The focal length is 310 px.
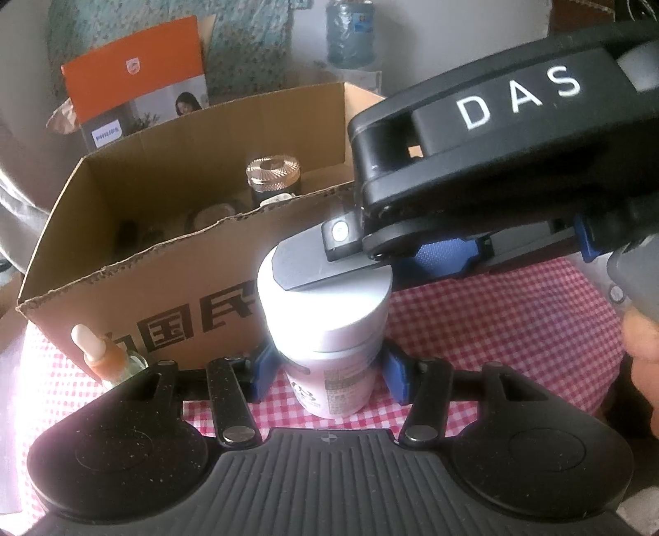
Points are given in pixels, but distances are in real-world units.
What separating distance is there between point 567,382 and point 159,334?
27.1 cm

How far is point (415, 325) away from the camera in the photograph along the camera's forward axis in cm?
21.0

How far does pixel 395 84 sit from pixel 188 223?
178.9 cm

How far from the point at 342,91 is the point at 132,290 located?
29.5 centimetres

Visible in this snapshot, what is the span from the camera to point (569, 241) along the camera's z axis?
3.40 inches

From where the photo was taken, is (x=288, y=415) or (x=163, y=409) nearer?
(x=163, y=409)

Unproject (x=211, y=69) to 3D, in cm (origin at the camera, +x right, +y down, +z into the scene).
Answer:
(-57.4, -97.8, 118.0)

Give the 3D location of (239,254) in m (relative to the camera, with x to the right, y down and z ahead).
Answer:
(-0.042, -0.008, 0.139)

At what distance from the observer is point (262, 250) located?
0.473ft

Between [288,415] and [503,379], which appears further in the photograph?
[288,415]

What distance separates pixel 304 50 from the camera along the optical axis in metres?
1.289

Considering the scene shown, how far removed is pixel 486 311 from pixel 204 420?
21.4 cm

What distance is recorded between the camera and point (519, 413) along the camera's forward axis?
0.061 m

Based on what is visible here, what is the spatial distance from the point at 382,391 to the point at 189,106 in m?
0.950

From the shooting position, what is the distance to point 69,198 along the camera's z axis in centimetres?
17.4

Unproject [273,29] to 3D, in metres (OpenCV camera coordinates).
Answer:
(-0.279, -1.188, 1.151)

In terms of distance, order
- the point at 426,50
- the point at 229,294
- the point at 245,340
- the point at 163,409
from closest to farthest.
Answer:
the point at 163,409
the point at 229,294
the point at 245,340
the point at 426,50

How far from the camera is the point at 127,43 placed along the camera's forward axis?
52.1cm

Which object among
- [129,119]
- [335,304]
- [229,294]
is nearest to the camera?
[335,304]

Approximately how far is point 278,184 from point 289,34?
144.6 cm

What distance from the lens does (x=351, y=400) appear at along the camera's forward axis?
0.476ft

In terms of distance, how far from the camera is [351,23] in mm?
1090

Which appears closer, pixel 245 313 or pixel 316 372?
pixel 316 372
